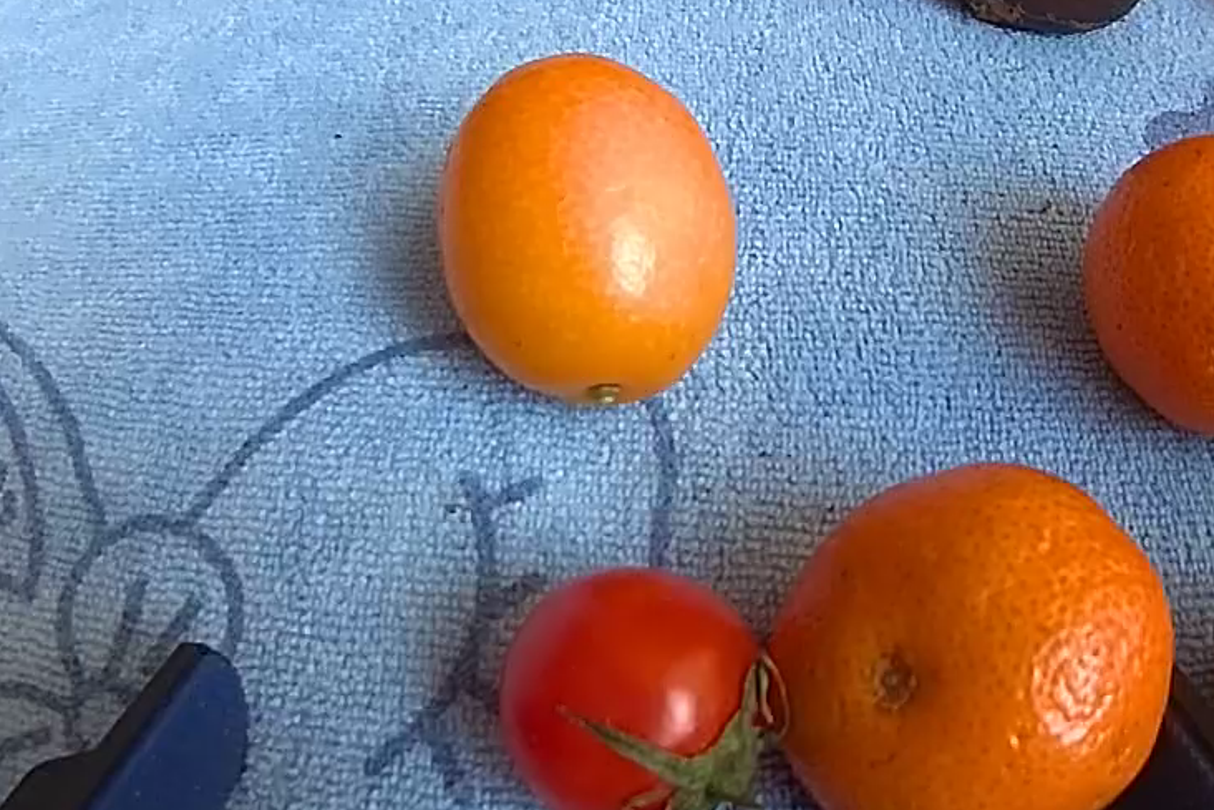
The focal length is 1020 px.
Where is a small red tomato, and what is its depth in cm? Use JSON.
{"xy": [639, 702], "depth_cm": 8.5}
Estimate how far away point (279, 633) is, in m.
0.113
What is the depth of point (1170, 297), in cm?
10.8
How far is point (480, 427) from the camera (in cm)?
12.8
